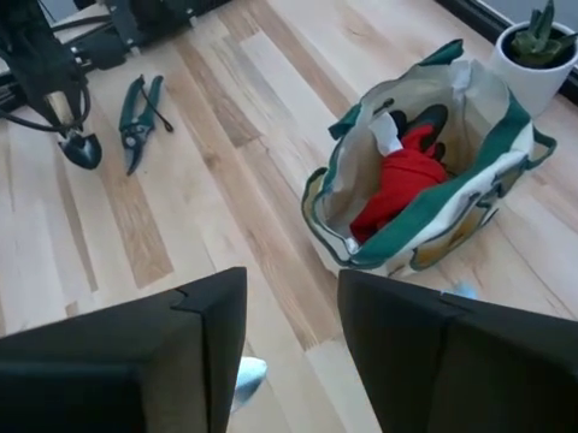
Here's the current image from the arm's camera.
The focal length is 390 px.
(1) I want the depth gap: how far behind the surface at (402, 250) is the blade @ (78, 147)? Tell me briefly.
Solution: by 163 millimetres
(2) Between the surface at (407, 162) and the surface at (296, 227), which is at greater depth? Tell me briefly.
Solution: Looks like the surface at (296, 227).
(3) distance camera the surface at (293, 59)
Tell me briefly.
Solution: Estimated at 562 millimetres.
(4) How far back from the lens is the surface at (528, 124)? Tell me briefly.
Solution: About 312 millimetres from the camera.
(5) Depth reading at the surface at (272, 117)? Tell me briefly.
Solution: Its depth is about 518 millimetres.
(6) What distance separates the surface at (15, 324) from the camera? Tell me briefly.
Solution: I'd say 426 millimetres.
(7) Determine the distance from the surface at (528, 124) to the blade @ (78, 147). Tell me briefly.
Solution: Roughly 455 millimetres in a straight line.
